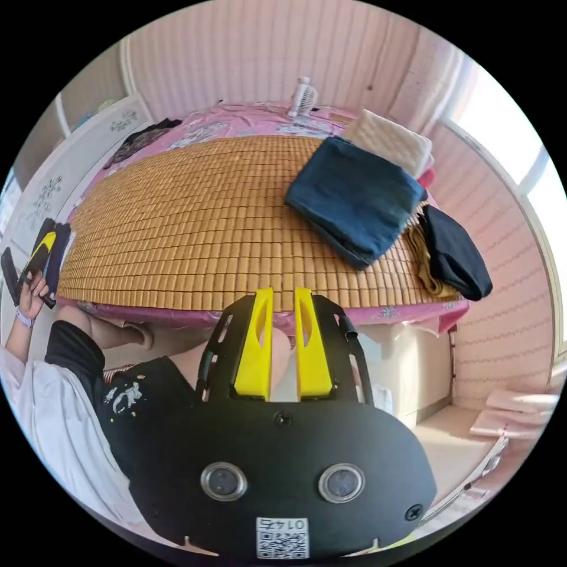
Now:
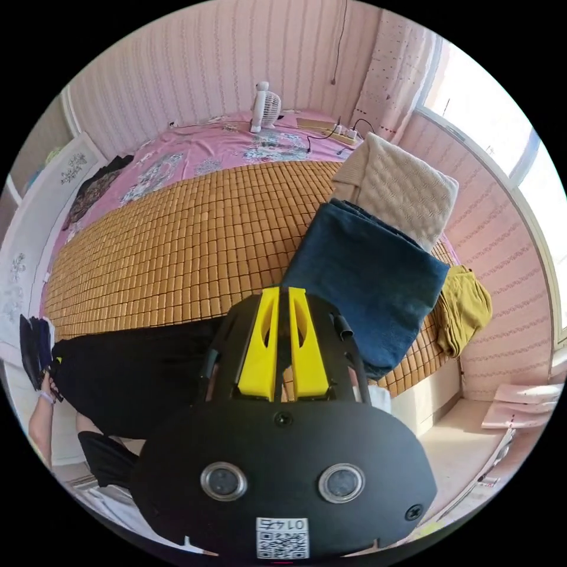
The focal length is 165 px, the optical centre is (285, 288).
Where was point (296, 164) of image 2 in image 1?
[317, 139]
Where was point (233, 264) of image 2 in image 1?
[251, 183]
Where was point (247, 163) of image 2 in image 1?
[278, 134]
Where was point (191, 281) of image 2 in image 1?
[216, 190]
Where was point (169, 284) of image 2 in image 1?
[199, 192]
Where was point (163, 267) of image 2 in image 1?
[197, 183]
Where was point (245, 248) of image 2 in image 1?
[263, 176]
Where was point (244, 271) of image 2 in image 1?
[259, 187]
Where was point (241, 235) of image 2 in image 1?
[262, 169]
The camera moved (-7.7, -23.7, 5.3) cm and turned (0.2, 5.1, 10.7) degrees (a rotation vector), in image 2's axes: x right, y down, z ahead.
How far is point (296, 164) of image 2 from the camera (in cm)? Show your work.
Match in image 1: (317, 139)
Lens distortion: too large to triangulate
Depth by eye ≈ 55.0 cm
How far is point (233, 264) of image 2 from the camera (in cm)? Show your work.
Match in image 1: (251, 183)
Lens distortion: too large to triangulate
Depth by eye ≈ 37.9 cm
